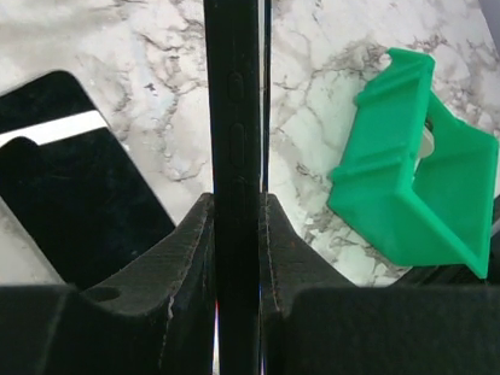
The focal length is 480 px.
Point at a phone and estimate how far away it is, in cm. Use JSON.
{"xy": [45, 150], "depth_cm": 24.7}
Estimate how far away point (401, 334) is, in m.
0.032
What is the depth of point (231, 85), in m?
0.106
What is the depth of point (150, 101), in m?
0.305
